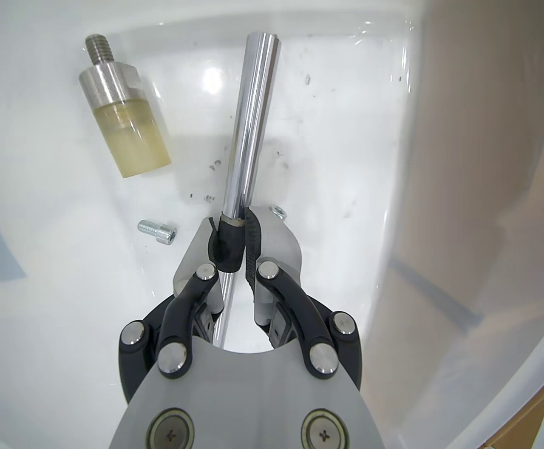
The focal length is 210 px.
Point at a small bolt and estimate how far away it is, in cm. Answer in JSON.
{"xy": [158, 231], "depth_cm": 12.7}
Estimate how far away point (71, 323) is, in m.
0.16
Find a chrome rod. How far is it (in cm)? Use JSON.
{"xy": [251, 118], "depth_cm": 10.4}
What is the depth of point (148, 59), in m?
0.09
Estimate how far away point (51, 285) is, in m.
0.14
